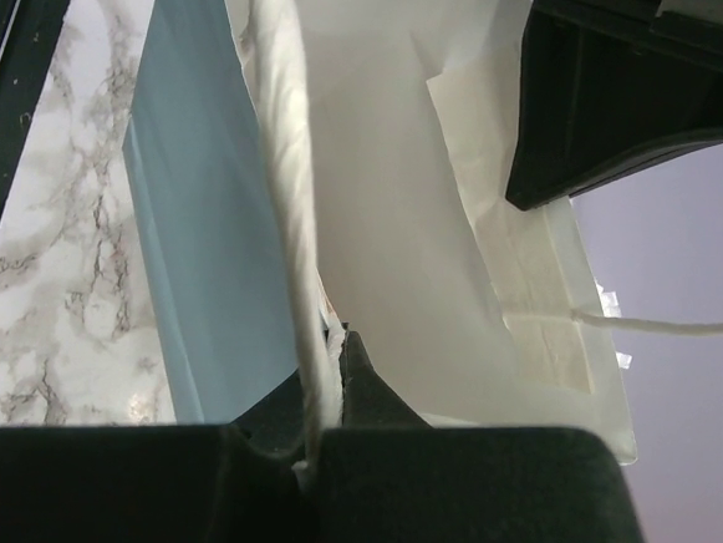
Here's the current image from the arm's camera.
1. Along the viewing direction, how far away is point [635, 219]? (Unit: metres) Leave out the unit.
0.697
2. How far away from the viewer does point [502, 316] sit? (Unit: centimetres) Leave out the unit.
24.3
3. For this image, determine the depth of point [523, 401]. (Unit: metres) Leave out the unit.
0.239
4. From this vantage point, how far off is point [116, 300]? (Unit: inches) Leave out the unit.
17.5
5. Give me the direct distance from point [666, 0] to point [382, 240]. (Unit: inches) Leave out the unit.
7.9
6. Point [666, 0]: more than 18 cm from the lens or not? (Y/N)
N
